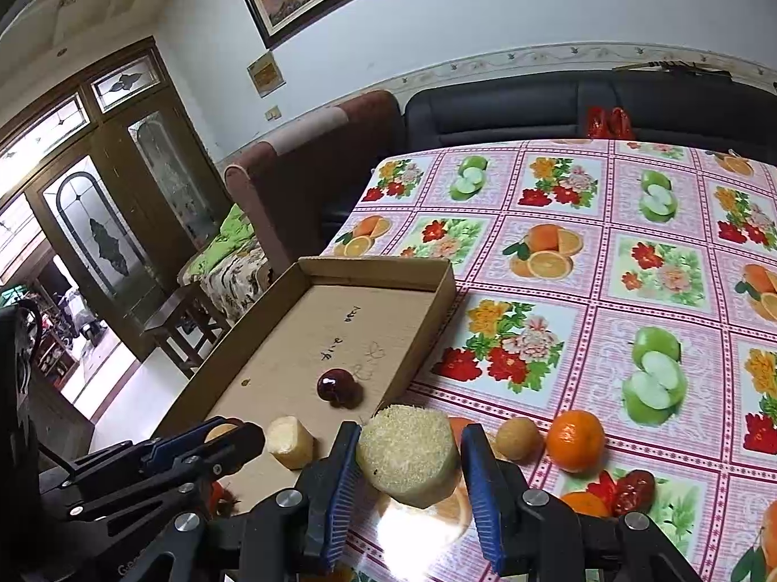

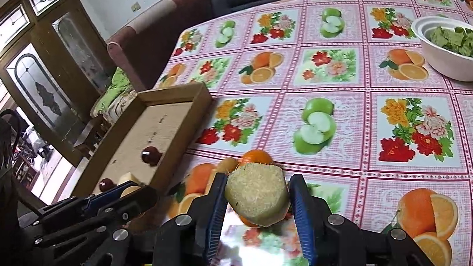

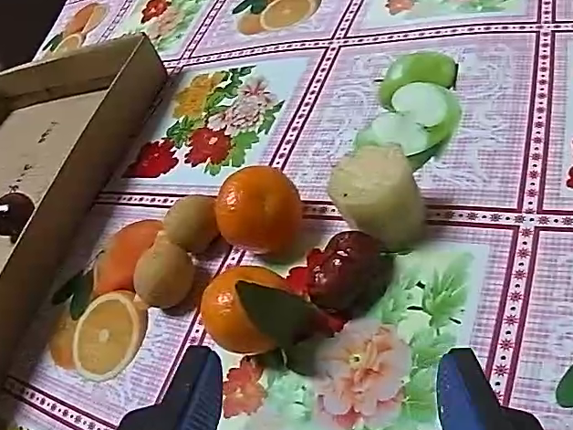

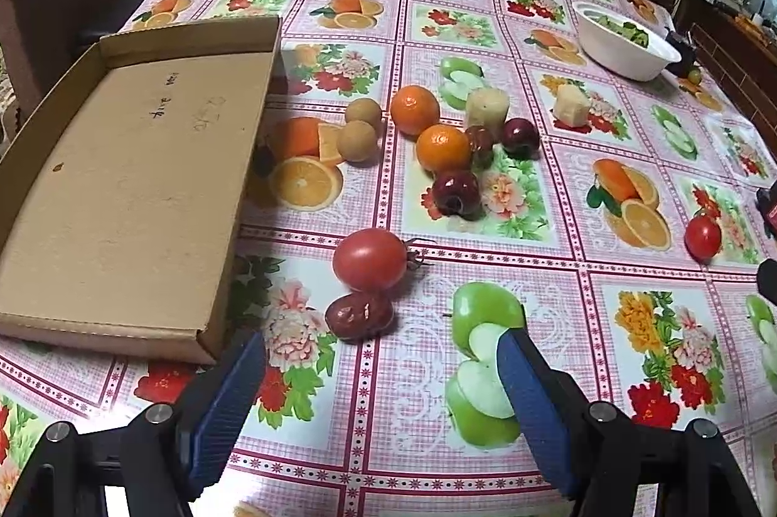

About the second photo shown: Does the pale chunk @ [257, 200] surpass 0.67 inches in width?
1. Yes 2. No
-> 1.
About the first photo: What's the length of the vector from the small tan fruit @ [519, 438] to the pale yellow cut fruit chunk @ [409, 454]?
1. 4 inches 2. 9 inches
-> 1.
